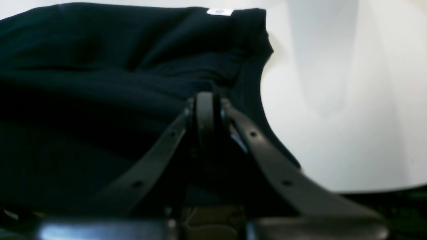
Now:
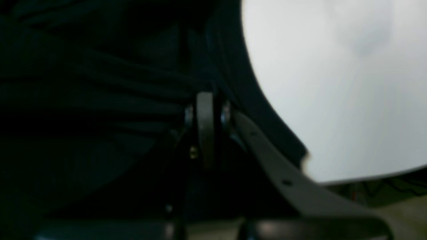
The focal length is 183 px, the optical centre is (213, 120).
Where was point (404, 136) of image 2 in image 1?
[364, 168]
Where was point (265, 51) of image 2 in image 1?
[269, 111]
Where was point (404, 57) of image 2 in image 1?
[357, 118]
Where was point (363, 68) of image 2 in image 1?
[330, 124]
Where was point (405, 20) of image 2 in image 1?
[355, 97]
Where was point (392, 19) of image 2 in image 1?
[346, 96]
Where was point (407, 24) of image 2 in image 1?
[356, 99]
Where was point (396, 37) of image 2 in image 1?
[350, 106]
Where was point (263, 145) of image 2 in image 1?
on the gripper
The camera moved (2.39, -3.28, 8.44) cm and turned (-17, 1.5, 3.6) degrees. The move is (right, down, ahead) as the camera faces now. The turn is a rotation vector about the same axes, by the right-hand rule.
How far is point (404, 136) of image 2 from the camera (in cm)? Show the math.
In image 1: (364, 168)
Lens distortion: small
With the camera's turn undone = (364, 168) rotated by (17, -1.5, -3.6) degrees = (353, 103)
Parallax in x = 353 - 404 = -51 px
Pixels from centre = 353 - 213 = 140 px
Depth = (focal length * move right - pixels from centre * move ahead) / parallax = (183 * 2.39 - 140 * 8.44) / (-51) = (437.37 - 1181.6) / (-51) = -744.23 / (-51) = 14.6 cm
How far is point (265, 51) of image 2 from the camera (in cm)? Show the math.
In image 1: (269, 111)
Lens distortion: small
With the camera's turn undone = (269, 111) rotated by (17, -1.5, -3.6) degrees = (265, 51)
Parallax in x = 265 - 265 = 0 px, too small to triangulate
Estimated depth ~ 13.2 cm
